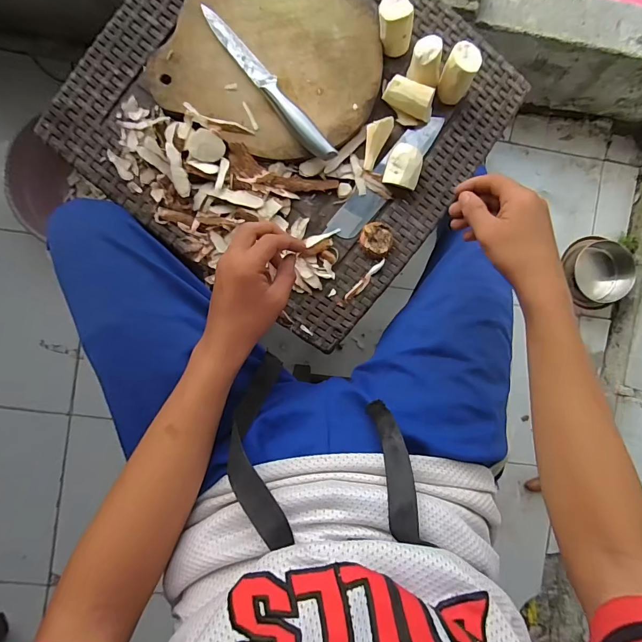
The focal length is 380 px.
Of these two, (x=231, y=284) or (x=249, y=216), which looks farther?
(x=249, y=216)

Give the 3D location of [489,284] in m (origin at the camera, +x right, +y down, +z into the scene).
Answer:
(0.201, -0.044, 0.428)

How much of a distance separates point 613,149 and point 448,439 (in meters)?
0.97

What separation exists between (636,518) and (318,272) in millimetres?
379

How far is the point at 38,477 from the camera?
3.903ft

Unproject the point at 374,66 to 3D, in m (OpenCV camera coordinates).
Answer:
(0.067, -0.305, 0.446)

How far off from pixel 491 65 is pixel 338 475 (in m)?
0.52

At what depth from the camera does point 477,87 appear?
0.46m

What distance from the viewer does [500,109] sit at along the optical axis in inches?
18.25

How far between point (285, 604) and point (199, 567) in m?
0.10

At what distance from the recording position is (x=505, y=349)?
42.0cm

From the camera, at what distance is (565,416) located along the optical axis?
292 millimetres

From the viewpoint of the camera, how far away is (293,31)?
446 millimetres

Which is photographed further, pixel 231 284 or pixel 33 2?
pixel 33 2

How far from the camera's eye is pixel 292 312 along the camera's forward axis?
18.84 inches

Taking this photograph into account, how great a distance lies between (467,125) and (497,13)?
379 millimetres

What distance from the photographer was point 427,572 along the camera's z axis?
0.26 m

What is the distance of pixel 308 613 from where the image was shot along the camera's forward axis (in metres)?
0.24

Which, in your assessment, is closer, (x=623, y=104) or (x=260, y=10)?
(x=260, y=10)

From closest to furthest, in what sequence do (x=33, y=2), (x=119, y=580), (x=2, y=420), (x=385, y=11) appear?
(x=119, y=580)
(x=385, y=11)
(x=33, y=2)
(x=2, y=420)

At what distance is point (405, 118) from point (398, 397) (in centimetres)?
34.2

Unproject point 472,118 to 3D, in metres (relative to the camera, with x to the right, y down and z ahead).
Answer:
(0.196, -0.259, 0.464)

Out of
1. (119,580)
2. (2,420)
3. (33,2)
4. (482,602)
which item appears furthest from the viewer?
(2,420)
